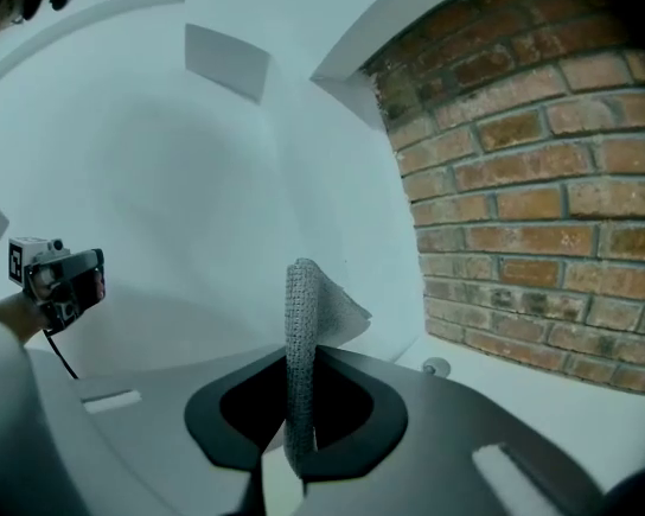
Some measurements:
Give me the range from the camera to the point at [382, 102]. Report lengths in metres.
0.323

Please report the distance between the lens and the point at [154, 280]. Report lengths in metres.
0.277

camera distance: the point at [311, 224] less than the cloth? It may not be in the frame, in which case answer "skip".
no

